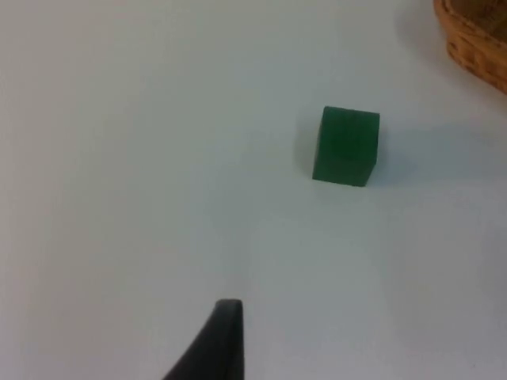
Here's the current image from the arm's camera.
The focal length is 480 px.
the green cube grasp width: 49 millimeters
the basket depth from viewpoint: 437 millimeters
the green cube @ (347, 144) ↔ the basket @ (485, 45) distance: 160 millimeters
